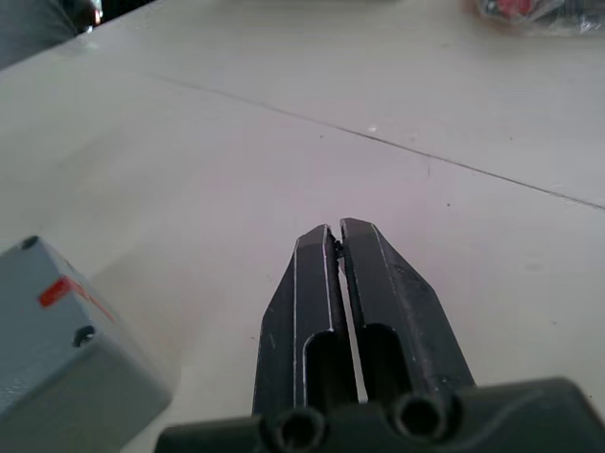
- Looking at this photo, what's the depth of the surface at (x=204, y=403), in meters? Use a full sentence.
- The distance between the lens and the surface at (x=204, y=403) is 0.148 metres.
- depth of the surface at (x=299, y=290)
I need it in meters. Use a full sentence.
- The distance from the camera to the surface at (x=299, y=290) is 0.072 metres.
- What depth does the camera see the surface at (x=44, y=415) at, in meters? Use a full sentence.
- The range from the camera to the surface at (x=44, y=415) is 0.110 metres.
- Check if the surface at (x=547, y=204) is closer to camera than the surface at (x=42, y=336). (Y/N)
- N
